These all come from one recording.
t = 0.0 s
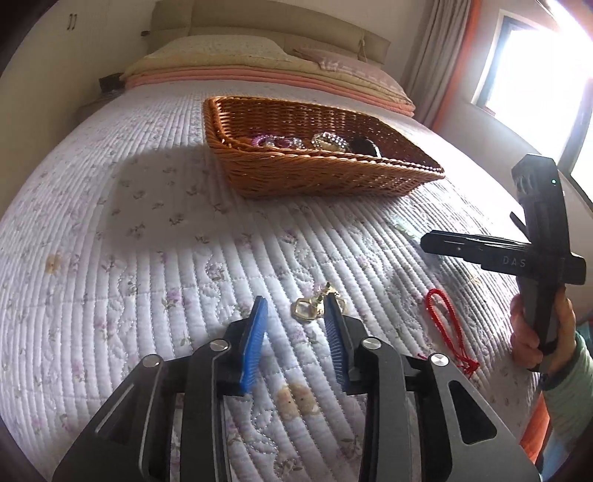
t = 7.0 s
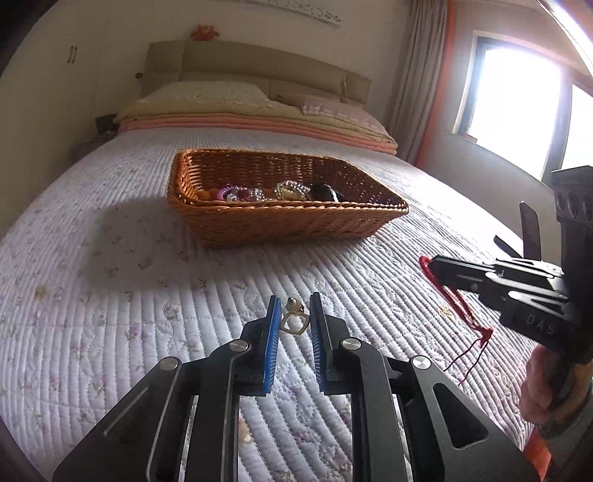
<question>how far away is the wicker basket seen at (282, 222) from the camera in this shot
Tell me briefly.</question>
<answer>Maybe 21.4 centimetres.</answer>
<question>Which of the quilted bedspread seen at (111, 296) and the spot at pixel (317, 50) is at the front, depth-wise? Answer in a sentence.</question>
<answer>That's the quilted bedspread seen at (111, 296).</answer>
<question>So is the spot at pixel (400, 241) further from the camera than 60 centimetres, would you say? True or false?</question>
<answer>False.</answer>
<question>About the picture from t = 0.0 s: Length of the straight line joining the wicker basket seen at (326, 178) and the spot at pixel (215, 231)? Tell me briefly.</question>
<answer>10.8 centimetres</answer>
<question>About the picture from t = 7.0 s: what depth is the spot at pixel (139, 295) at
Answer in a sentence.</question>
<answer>I'd estimate 15.1 centimetres.</answer>
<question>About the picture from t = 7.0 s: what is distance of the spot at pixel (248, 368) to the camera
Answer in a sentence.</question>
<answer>I'd say 7.2 centimetres.</answer>
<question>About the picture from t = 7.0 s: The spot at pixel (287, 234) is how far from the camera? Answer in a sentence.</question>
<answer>It's 24.0 centimetres away.</answer>
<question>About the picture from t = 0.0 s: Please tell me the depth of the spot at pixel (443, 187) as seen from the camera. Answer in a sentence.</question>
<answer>I'd estimate 37.9 centimetres.</answer>
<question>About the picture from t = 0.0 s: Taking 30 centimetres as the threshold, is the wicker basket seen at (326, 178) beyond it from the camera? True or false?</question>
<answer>False.</answer>
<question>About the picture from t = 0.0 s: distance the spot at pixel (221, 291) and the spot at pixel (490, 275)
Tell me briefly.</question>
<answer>Somewhere around 31.6 centimetres.</answer>
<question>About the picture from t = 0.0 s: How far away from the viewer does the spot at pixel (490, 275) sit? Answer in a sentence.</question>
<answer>It's roughly 22.0 centimetres from the lens.</answer>
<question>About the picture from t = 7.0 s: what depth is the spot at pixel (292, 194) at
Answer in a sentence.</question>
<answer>That's 30.2 centimetres.</answer>
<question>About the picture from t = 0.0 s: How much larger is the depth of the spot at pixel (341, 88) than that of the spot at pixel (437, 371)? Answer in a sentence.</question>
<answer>The spot at pixel (341, 88) is farther by 97.1 centimetres.</answer>
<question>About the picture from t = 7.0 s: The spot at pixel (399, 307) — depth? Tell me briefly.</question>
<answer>Roughly 20.5 centimetres from the viewpoint.</answer>
